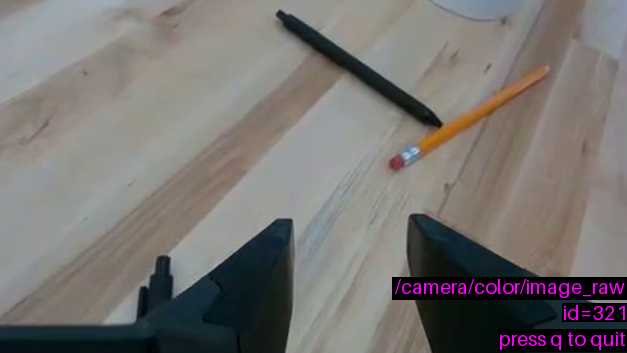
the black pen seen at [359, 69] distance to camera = 12.3 inches
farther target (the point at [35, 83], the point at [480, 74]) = the point at [480, 74]
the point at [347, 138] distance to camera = 11.1 inches
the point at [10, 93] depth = 9.9 inches
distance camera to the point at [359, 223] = 9.7 inches
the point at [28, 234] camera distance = 8.2 inches
